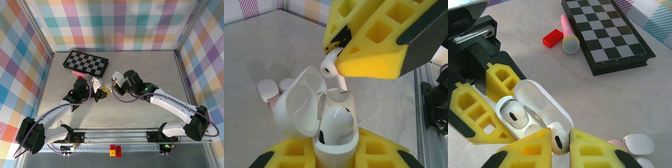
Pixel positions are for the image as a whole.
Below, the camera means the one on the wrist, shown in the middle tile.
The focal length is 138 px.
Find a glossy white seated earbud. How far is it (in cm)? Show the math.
Location: (334, 122)
Edges: (321, 122), (351, 130)
Apparent size = sqrt((351 - 321)^2 + (130 - 122)^2) = 31 px
Actual size: about 1.4 cm
Distance = focal length * actual size / apparent size = 138 * 1.4 / 31 = 6.2 cm
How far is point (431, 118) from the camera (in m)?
0.374
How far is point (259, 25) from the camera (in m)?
0.555
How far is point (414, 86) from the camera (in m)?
0.481
